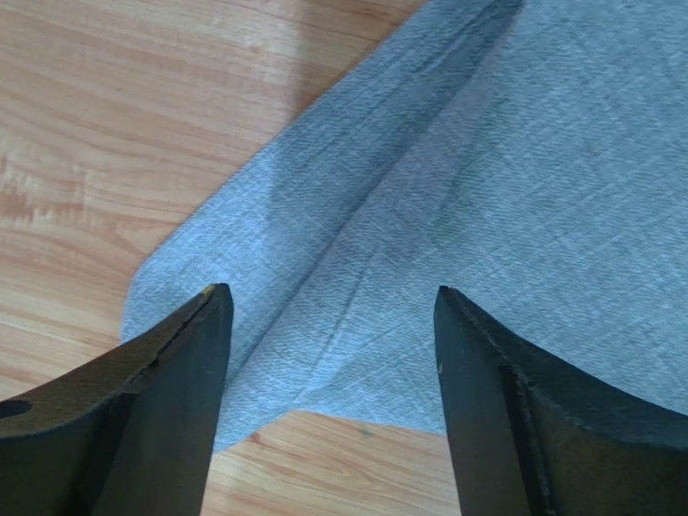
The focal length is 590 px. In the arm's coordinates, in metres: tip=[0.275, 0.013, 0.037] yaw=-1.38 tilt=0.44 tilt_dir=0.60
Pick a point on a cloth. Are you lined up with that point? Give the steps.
Cloth: at (602, 152)
Spot straight below the gripper: (350, 251)
Offset right in the picture ≈ 0.063 m
Offset up in the picture ≈ 0.036 m
Picture right, in the arm's axes = (cos(yaw), sin(yaw)) = (cos(-1.38), sin(-1.38)) = (0.190, -0.982)
Picture up, in the arm's axes = (-sin(yaw), cos(yaw)) = (0.982, 0.190)
Move = offset right × picture right + offset up × picture up = 0.063 × (0.190, -0.982) + 0.036 × (0.982, 0.190) = (0.047, -0.055) m
Target = tip + move = (0.275, 0.013) + (0.047, -0.055) = (0.322, -0.042) m
Distance to move = √(0.047² + (-0.055)²) = 0.072 m
Lined up (within 0.02 m)? 0.072 ≥ 0.02, so no
